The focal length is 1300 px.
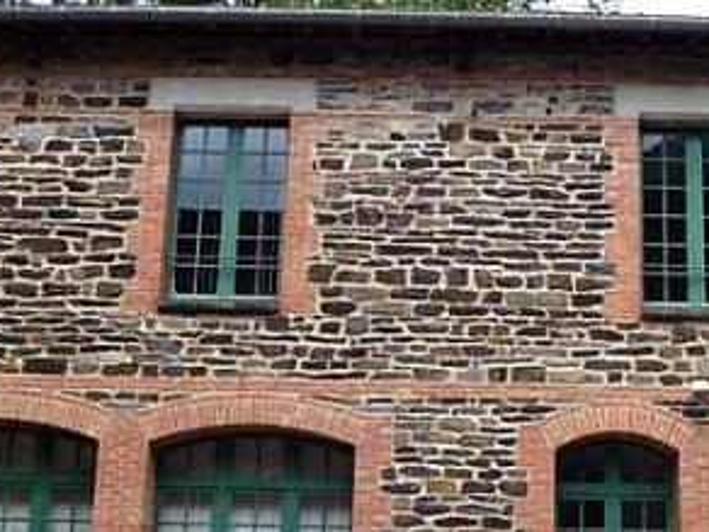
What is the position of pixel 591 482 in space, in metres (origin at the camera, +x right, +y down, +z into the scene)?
(1.93, 1.76, 10.40)

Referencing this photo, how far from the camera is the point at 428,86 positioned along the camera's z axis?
36.9 ft

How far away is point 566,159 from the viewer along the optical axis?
35.9 feet

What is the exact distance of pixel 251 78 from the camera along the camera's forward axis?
11.4 meters

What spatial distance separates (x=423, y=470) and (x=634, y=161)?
3153 millimetres

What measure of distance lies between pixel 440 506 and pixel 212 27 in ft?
14.6

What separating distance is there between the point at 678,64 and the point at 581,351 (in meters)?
2.67

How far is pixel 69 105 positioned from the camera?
37.7ft

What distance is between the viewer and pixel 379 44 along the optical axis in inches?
443

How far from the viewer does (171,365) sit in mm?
10693

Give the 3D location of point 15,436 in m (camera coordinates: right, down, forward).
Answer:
(-2.74, 1.40, 10.90)

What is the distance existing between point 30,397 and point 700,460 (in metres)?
5.37

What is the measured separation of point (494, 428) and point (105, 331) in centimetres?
325

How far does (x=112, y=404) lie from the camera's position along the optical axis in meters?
10.6

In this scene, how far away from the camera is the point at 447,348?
10.5m

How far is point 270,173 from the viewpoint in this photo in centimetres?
1132

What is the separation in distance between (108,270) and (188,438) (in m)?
1.55

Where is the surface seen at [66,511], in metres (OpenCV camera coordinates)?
(-2.30, 1.98, 10.68)
